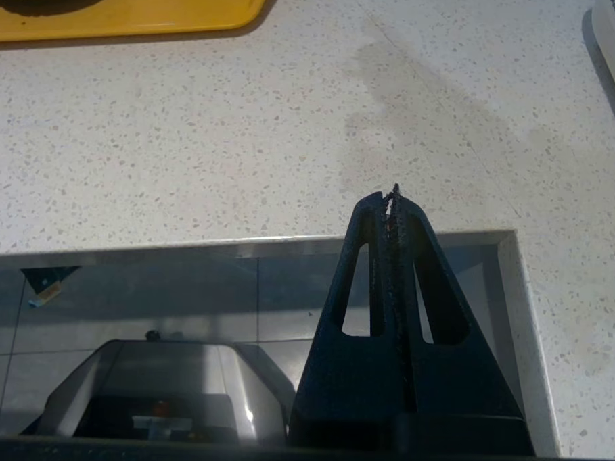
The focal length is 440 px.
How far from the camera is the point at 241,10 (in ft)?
1.188

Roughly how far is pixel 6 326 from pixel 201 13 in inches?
42.88

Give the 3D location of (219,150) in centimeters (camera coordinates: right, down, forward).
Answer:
(-6.3, -5.8, 32.2)

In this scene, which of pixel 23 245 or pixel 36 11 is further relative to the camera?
pixel 36 11

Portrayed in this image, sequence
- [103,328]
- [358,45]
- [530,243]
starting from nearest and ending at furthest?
[530,243] → [358,45] → [103,328]

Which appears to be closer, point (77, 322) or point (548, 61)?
point (548, 61)

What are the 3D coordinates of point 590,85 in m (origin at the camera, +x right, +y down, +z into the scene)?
(0.223, -0.115, 0.325)

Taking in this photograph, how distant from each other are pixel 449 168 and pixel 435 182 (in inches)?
0.61

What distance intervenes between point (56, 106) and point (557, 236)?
0.377 meters

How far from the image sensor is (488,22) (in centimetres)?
34.7

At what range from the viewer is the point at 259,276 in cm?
112.8

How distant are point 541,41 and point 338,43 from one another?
0.166 metres

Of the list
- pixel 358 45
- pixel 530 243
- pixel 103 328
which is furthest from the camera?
pixel 103 328

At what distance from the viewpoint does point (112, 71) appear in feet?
1.145

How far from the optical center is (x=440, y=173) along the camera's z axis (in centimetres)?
30.7

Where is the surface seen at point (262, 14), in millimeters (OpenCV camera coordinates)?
(-37, -177, 361)

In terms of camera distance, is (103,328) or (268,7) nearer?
(268,7)

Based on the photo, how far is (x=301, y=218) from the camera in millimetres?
302

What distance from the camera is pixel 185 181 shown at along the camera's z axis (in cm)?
31.5

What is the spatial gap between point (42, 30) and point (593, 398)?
48.0 cm

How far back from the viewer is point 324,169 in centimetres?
31.3

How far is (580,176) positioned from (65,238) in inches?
14.30

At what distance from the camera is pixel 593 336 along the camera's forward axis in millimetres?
267
